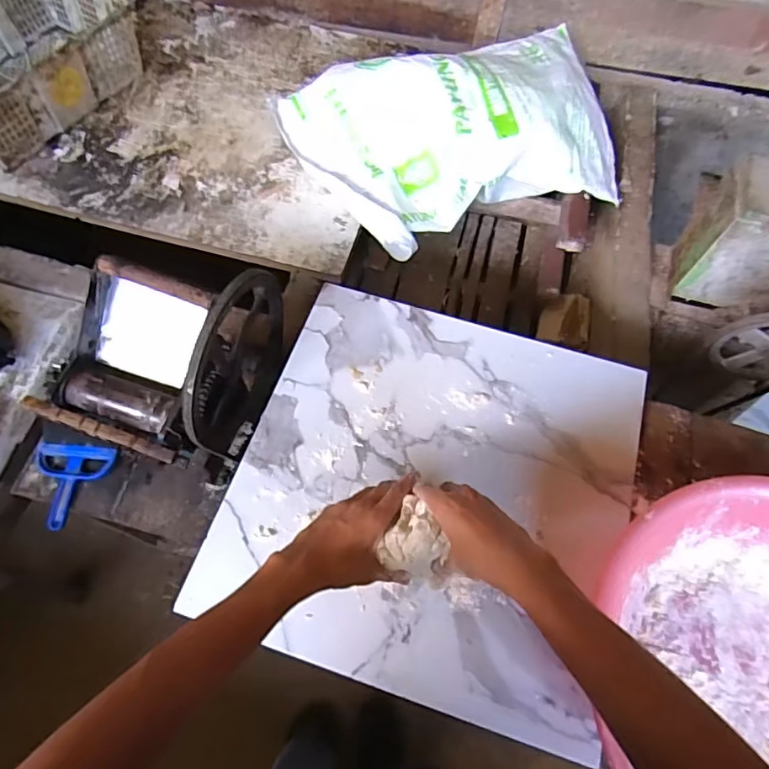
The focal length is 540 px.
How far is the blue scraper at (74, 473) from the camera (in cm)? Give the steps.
Edge pixels: (58, 442), (58, 531)
Real size: about 14.9 cm
Apparent size = 531 - 442 = 89 px
Depth = focal length * real size / apparent size = 540 * 14.9 / 89 = 90.4 cm
